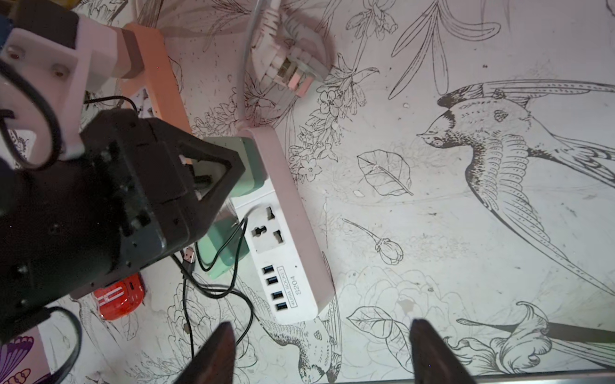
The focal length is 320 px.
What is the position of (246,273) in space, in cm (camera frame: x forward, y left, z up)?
(34.4, 6.3, -7.8)

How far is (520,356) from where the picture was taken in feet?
0.736

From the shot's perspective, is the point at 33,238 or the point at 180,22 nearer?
the point at 33,238

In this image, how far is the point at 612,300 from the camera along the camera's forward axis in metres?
0.191

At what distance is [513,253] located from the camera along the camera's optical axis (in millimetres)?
213

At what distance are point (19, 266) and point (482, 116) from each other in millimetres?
250

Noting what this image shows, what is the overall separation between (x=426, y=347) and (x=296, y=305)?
0.676 feet

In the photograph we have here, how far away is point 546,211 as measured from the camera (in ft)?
0.651

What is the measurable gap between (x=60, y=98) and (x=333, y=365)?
284mm

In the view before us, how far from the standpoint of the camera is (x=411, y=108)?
227 millimetres

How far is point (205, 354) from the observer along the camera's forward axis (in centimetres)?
8.5

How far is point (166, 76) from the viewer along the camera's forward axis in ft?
1.093

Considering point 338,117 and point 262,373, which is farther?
point 262,373

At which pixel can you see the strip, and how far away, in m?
(289,196), 0.281 m

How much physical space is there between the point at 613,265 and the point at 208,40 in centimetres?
35.8

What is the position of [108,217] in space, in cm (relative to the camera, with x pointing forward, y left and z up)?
(15.5, 9.3, -1.0)

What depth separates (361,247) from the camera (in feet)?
0.885

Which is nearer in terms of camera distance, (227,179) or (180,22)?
(227,179)
